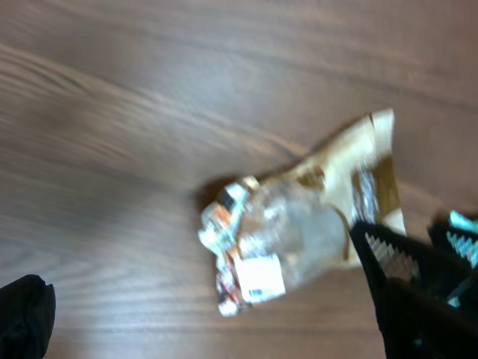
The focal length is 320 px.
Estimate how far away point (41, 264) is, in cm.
28.8
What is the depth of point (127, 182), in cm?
28.8
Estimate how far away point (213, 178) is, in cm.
30.4
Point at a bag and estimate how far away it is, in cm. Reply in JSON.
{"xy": [302, 229], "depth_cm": 30.4}
